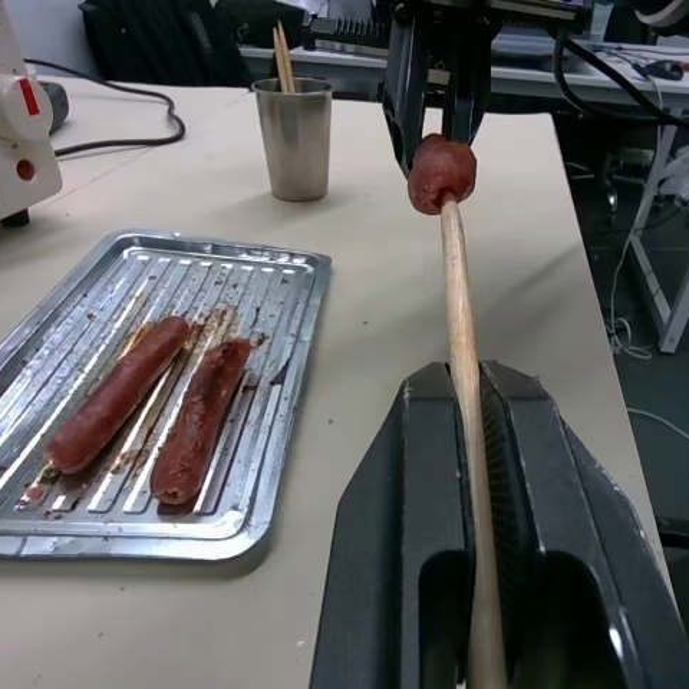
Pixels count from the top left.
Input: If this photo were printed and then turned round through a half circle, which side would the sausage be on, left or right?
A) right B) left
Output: A)
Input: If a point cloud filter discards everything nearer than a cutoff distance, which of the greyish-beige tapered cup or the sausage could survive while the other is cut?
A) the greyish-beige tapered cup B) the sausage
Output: A)
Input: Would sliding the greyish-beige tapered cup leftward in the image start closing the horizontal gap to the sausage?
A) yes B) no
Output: A)
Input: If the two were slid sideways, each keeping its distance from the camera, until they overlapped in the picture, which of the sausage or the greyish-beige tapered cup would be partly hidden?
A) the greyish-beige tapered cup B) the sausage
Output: A)
